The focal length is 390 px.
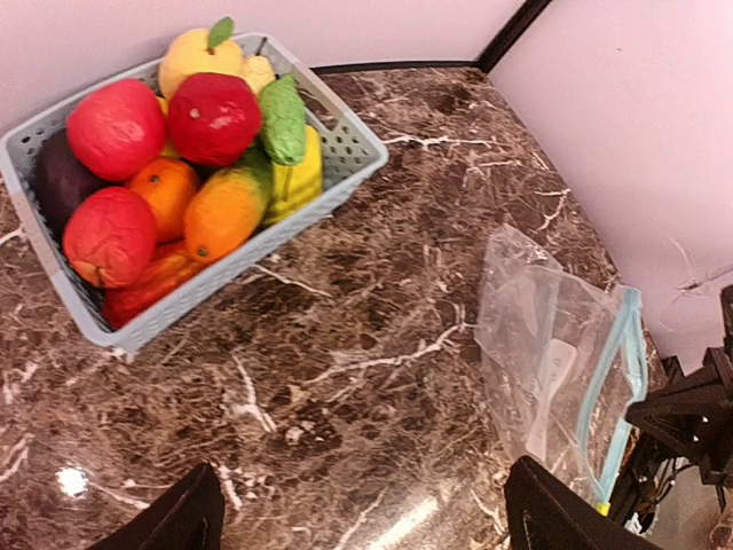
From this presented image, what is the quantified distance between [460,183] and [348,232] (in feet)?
0.64

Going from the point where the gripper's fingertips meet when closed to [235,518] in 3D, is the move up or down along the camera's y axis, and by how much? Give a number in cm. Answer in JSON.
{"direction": "down", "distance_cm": 13.9}

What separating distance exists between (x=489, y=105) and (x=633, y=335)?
1.759 ft

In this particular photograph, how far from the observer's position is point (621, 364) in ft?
0.73

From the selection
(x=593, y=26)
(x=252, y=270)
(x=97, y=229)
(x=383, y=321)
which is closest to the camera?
(x=97, y=229)

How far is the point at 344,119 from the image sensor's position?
1.170 feet

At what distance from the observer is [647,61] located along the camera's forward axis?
0.47m

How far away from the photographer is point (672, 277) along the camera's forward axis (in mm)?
571

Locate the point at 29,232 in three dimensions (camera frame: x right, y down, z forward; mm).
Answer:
(-226, -31, 205)

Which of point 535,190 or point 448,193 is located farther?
point 535,190

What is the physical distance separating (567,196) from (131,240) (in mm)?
654

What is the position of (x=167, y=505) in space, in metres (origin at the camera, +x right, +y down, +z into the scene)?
(-0.040, 0.049, 0.068)

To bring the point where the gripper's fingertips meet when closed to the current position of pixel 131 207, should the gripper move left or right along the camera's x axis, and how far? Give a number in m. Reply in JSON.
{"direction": "left", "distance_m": 0.150}

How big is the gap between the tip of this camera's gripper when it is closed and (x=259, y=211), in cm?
22.0

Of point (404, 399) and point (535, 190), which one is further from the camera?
point (535, 190)

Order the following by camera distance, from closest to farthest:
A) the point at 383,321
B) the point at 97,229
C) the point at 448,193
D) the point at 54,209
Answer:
1. the point at 97,229
2. the point at 54,209
3. the point at 383,321
4. the point at 448,193

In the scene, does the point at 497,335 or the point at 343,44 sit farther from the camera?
the point at 343,44

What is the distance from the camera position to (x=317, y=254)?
382 mm

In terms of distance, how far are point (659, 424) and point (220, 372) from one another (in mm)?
357

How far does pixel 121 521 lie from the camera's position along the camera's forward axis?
22.7 cm

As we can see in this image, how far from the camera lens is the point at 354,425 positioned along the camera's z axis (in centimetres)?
33.1

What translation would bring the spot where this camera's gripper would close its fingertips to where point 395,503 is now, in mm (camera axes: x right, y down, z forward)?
(33, 152, 223)

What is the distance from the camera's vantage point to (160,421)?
27.2cm

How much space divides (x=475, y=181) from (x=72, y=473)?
1.853 feet

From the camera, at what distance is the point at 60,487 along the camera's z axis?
21.6 centimetres

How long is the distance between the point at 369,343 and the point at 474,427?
0.14m

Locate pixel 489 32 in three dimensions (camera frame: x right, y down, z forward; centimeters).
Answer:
(25.9, -47.5, 63.4)
